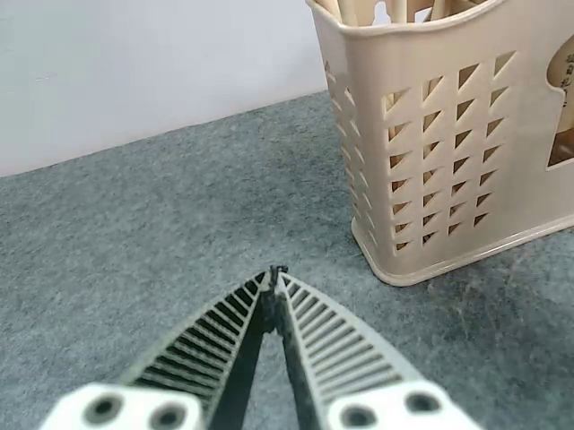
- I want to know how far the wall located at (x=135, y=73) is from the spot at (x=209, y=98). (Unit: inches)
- 3.1 inches.
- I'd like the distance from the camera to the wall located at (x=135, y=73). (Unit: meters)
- 0.431 meters.
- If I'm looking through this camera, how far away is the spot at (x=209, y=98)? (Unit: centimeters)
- 45.6 centimeters.
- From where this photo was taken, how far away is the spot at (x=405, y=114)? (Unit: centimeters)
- 16.9 centimeters.
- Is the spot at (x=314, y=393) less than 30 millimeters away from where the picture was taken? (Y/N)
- N.
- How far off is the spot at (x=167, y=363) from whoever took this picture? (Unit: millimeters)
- 85 millimeters.
